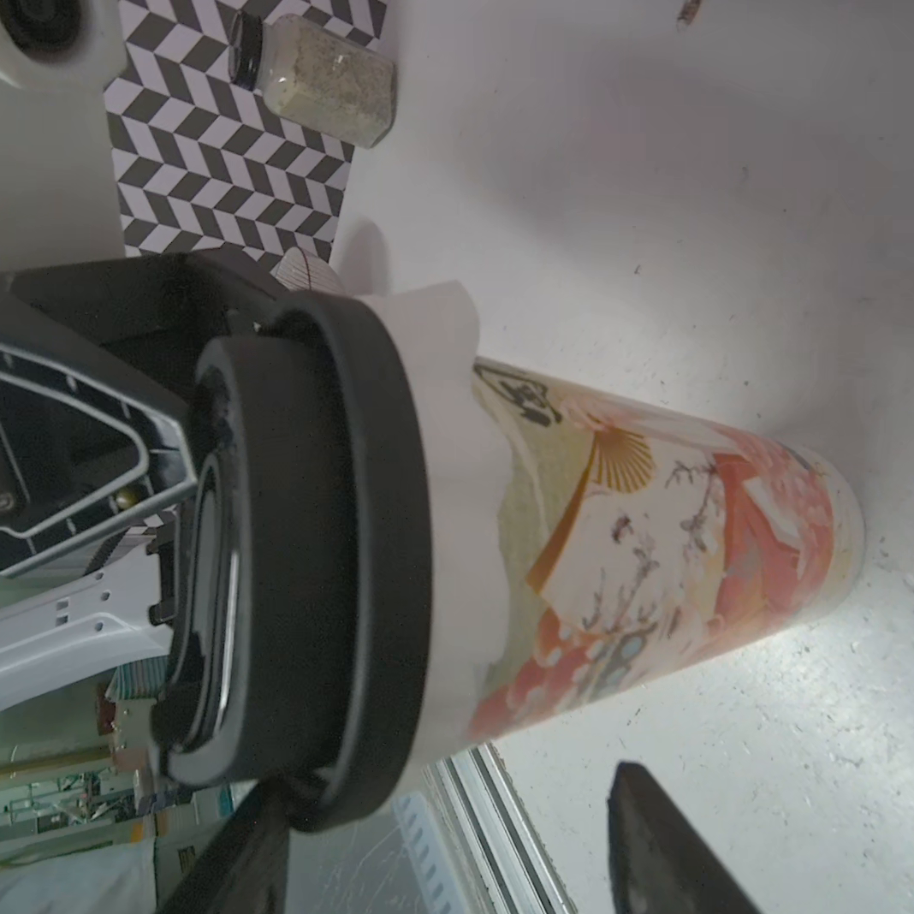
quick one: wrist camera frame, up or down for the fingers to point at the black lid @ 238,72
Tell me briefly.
Should be up.
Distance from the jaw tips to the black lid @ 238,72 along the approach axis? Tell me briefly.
385 millimetres ahead.
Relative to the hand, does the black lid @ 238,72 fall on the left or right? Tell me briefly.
Pretty sure it's left.
